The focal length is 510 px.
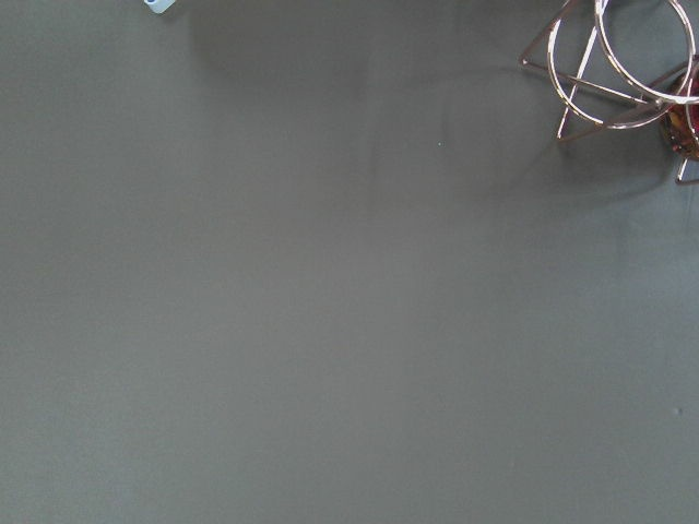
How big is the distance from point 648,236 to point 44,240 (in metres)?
0.433

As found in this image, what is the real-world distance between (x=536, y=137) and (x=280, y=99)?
7.23 inches

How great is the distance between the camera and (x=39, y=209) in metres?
0.362

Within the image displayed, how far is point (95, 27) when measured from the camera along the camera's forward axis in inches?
13.99

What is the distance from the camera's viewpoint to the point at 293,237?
363 mm

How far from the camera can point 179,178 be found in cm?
36.1

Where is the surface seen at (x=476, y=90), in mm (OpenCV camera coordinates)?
(89, -124, 359)

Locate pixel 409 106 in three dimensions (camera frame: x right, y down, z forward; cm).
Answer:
(4.2, -11.2, 35.9)

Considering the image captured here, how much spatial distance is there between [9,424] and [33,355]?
0.055 m

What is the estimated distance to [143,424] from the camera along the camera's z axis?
369 millimetres

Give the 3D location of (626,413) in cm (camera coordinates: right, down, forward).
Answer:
(20.2, 10.8, 37.0)

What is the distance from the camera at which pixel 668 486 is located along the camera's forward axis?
0.373m

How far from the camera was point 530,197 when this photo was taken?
1.190ft

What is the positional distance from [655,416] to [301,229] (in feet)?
0.958

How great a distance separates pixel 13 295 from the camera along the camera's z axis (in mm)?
364

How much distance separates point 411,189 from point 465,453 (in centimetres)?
19.6

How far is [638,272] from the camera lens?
365 millimetres

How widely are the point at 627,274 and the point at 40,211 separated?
16.64 inches
